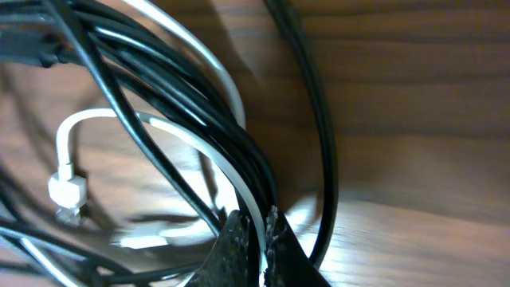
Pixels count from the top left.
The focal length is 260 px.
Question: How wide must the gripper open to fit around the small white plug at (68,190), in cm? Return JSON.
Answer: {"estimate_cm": 1.7}

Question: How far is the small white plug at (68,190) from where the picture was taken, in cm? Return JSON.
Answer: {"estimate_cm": 11.5}

